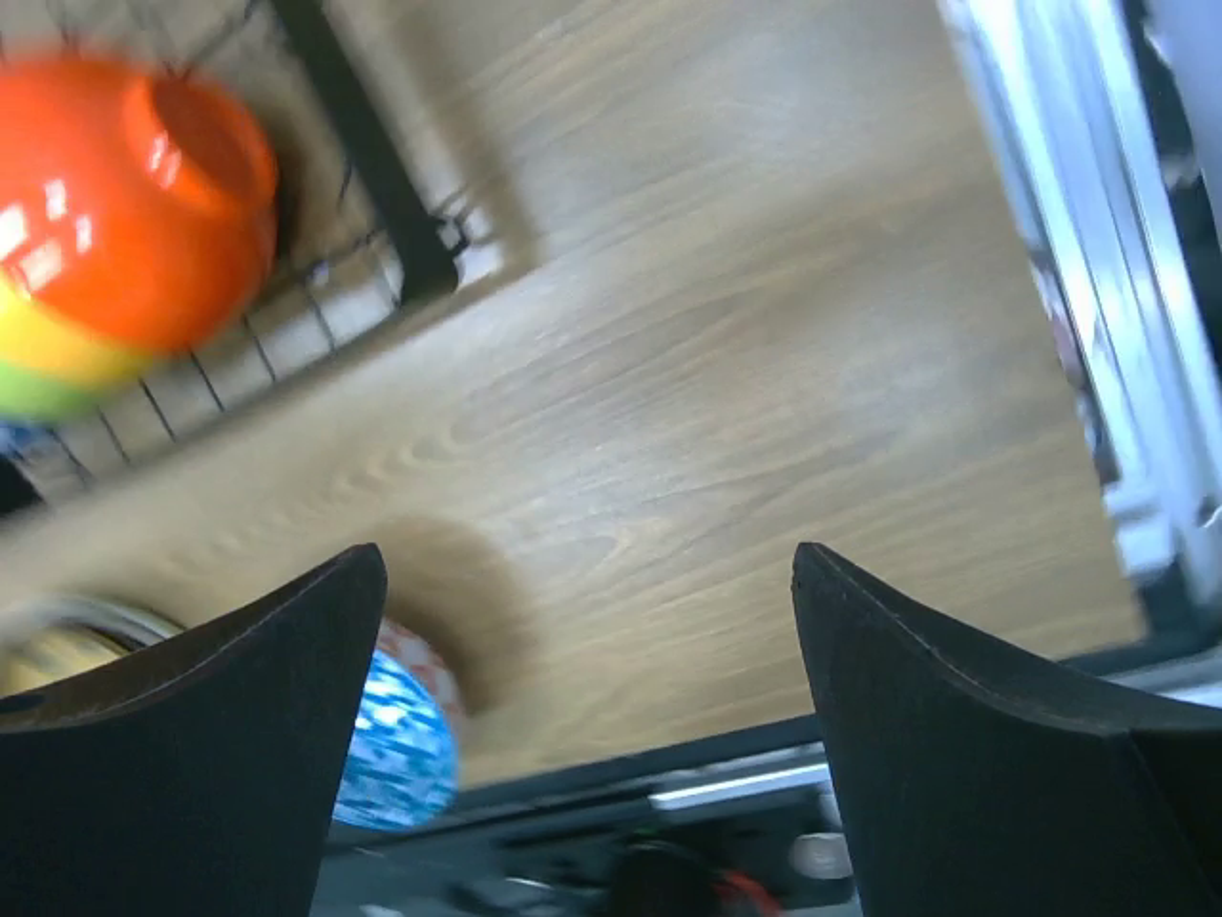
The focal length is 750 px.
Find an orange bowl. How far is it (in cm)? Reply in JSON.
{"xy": [138, 176], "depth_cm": 23.8}
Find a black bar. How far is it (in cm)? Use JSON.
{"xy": [430, 272], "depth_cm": 27.7}
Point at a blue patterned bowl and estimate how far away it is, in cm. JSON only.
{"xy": [401, 772], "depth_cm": 36.2}
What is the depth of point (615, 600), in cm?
36.3
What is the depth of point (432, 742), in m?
0.35
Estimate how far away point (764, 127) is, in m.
0.27
